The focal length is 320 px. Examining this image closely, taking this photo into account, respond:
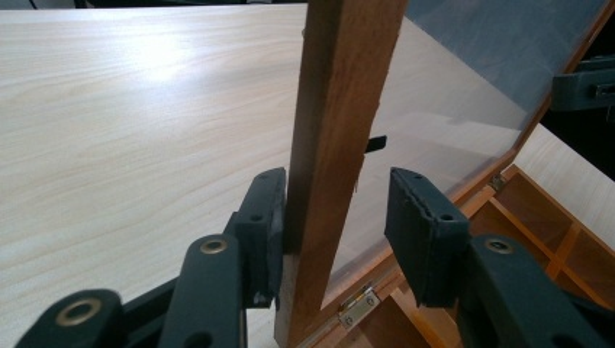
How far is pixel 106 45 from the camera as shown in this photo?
28.0cm

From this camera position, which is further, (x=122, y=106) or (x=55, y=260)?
(x=122, y=106)

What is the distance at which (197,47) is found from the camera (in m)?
0.32

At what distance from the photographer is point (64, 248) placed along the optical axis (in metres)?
0.17

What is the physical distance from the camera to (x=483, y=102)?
180 millimetres

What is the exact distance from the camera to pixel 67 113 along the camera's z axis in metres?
0.23

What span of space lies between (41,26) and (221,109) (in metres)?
0.17

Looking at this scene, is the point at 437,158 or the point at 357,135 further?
the point at 437,158

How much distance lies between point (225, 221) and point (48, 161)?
0.12 m

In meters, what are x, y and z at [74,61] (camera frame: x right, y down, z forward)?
(-0.191, -0.092, 0.257)

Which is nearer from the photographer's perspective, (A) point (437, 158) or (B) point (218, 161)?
(A) point (437, 158)

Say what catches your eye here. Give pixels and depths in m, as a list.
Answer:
- small brass hinge [357,305]: 0.147 m

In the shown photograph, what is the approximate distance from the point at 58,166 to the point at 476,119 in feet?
0.86

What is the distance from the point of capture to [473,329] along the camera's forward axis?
0.215ft

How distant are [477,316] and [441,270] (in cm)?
1.1

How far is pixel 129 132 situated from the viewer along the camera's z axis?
0.23 m

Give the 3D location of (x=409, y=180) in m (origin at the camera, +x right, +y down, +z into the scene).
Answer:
(0.030, 0.002, 0.090)

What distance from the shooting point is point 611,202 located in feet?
1.30
